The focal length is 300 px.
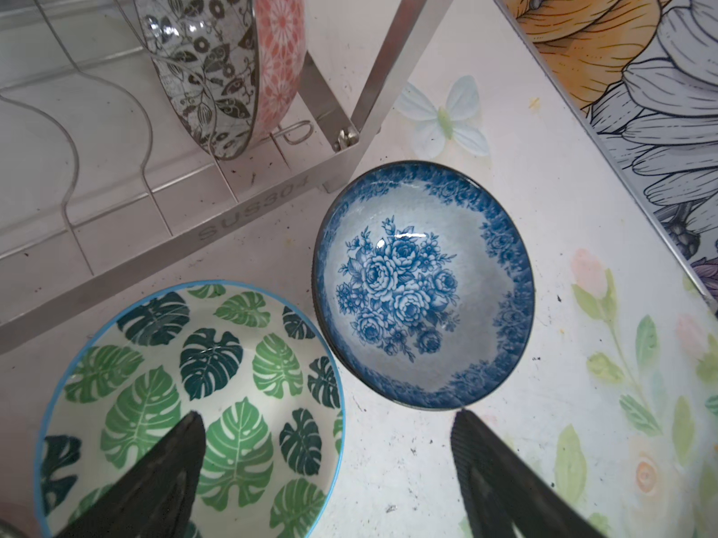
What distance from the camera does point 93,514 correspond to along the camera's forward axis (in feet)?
0.183

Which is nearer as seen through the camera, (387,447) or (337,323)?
(337,323)

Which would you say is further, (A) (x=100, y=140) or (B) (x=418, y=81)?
(B) (x=418, y=81)

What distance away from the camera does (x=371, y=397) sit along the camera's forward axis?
0.695ft

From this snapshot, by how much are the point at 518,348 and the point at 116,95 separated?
29.0 cm

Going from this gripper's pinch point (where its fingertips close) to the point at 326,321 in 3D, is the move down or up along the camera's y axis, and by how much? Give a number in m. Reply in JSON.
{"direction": "up", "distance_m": 0.026}

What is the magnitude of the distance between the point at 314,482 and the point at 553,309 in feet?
0.809

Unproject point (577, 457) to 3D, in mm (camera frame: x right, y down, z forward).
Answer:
(171, 139, 261)

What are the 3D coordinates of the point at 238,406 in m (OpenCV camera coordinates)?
(-0.070, 0.074, 0.170)

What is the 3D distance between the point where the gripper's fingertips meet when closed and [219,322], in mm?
96

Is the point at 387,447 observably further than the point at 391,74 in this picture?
Yes

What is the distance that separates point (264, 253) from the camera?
20.4 centimetres

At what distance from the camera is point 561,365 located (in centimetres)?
27.5

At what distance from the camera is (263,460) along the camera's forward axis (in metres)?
0.165

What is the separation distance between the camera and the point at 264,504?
0.148 m

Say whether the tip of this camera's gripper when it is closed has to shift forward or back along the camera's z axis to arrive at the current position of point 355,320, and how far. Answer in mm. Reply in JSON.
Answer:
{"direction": "forward", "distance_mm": 86}

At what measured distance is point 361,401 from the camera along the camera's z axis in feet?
0.685

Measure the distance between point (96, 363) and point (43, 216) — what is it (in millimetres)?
111

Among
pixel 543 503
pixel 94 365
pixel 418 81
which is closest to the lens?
pixel 543 503

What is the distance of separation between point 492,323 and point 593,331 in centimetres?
18.1

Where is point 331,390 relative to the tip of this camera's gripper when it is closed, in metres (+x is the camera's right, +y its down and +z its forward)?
(-0.005, 0.008, 0.056)

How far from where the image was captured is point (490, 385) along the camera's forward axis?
15.4cm

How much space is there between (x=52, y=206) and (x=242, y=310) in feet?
0.448

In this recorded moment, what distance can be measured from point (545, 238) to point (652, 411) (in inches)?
6.65

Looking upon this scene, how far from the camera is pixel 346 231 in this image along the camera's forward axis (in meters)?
0.173

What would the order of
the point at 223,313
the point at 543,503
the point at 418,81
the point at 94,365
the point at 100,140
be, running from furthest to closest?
the point at 418,81, the point at 100,140, the point at 223,313, the point at 94,365, the point at 543,503

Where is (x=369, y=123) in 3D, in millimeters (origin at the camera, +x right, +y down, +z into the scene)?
(5, -76, 167)
